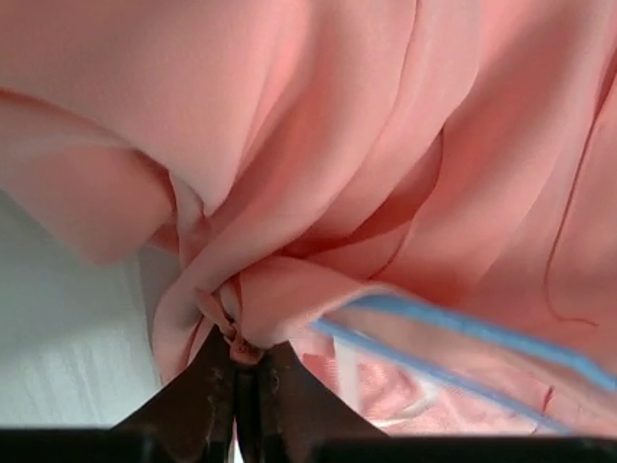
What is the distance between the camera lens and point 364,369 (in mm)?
167

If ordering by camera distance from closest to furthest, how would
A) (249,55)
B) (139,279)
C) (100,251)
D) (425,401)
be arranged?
(249,55), (100,251), (139,279), (425,401)

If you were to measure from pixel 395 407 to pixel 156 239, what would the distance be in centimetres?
9.5

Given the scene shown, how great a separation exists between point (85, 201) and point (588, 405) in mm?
169

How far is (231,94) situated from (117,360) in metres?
0.091

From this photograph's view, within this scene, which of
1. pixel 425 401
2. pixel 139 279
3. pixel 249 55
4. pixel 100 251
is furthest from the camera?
pixel 425 401

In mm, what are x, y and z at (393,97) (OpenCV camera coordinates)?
(15, -24, 104)

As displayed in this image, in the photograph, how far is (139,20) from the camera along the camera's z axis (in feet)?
0.266

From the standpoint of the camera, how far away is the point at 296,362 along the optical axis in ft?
0.354

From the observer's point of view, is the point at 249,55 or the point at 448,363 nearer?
the point at 249,55

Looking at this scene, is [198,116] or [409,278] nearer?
[198,116]

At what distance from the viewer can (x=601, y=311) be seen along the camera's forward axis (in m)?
0.200

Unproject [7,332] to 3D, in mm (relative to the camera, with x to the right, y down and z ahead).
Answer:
(-73, 24, 130)

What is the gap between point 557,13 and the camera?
0.135 meters

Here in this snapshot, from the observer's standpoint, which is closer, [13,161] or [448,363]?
[13,161]

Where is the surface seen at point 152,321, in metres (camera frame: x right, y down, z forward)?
(-0.043, 0.024, 0.150)

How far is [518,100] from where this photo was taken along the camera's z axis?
141 millimetres

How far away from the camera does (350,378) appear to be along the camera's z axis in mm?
165

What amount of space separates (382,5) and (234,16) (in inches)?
0.95

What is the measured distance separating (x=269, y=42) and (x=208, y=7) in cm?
1.1

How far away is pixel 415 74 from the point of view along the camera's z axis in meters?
0.105

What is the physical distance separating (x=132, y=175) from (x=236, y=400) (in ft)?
0.155

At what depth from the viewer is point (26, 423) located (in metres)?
0.138
